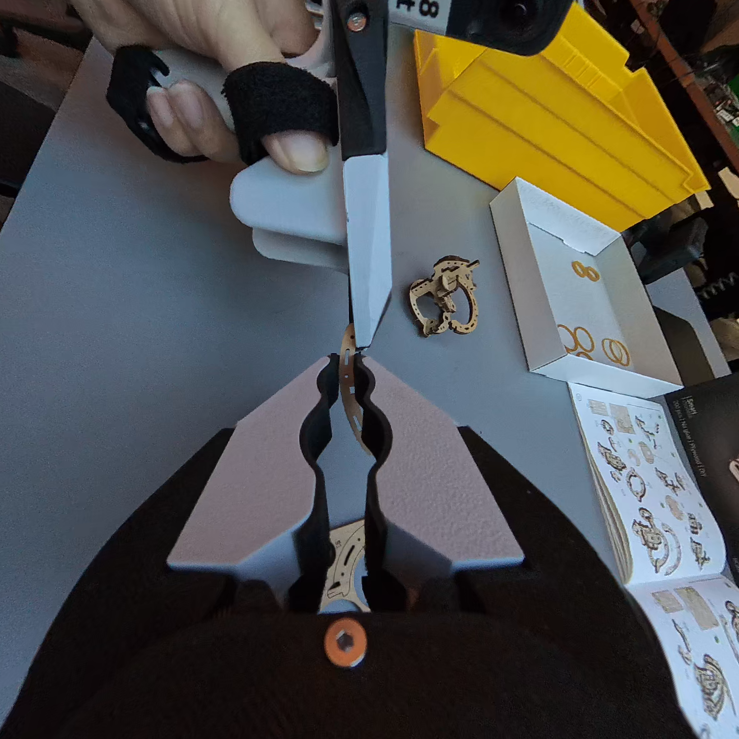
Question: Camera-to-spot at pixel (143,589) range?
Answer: 5.6 centimeters.

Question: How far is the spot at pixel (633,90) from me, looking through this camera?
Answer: 48.8 centimeters.

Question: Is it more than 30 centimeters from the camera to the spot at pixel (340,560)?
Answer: No.

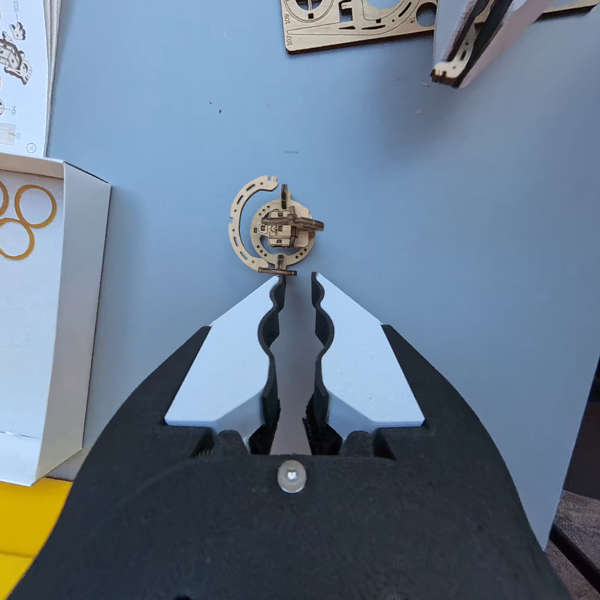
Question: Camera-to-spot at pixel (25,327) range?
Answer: 17.6 centimeters.

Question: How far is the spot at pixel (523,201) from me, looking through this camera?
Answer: 15.7 centimeters.

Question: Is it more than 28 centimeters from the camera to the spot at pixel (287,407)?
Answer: No.

